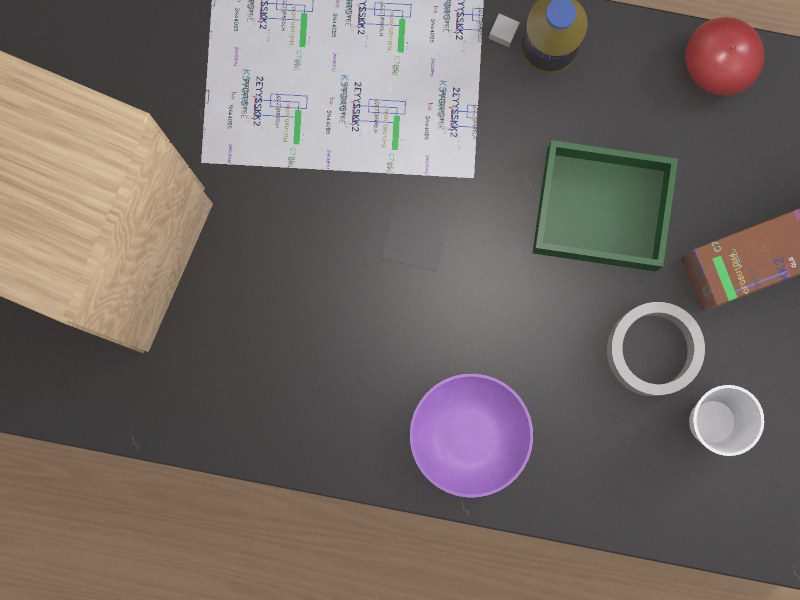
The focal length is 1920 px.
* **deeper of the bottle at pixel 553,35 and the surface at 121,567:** the surface at 121,567
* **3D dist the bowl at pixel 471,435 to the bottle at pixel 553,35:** 0.43 m
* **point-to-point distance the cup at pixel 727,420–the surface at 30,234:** 0.83 m
